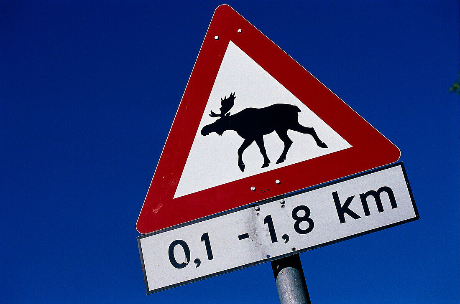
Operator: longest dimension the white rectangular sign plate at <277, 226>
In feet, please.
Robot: 2.8 feet
